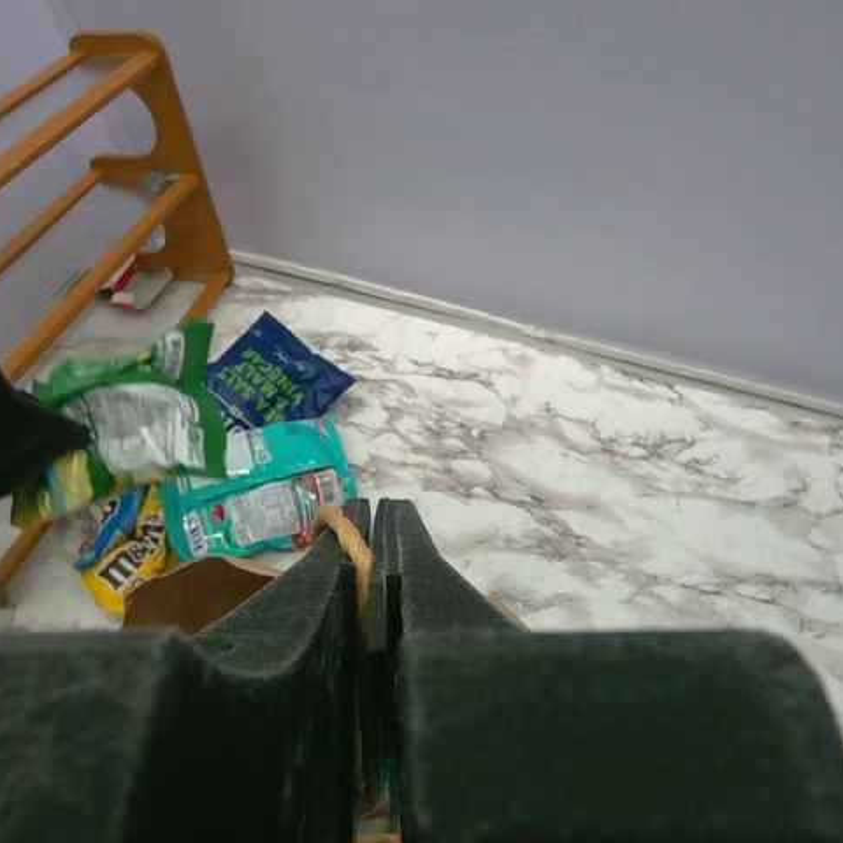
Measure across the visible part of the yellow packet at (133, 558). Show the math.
Physical size ≈ 8.5 cm
Endpoints: (97, 603), (163, 522)
Size in the image = √((163 − 97)² + (603 − 522)²) = 104 px
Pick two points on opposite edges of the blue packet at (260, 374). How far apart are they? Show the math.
Physical size ≈ 10.8 cm
Endpoints: (232, 346), (306, 419)
Size in the image = √((306 − 232)² + (419 − 346)²) = 104 px
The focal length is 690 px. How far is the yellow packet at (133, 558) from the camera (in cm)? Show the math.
Distance = focal length × physical size ÷ size in the image = 690 × 8.5 ÷ 104 = 56.4 cm
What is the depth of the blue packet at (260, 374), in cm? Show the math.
Distance = focal length × physical size ÷ size in the image = 690 × 10.8 ÷ 104 = 71.7 cm
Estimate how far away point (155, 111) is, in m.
0.737
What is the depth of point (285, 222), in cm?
87.9
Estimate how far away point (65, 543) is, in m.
0.646
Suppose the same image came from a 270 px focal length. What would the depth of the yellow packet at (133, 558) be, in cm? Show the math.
Distance = focal length × physical size ÷ size in the image = 270 × 8.5 ÷ 104 = 22.1 cm
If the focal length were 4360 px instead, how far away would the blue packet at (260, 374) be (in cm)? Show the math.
Distance = focal length × physical size ÷ size in the image = 4360 × 10.8 ÷ 104 = 452.8 cm
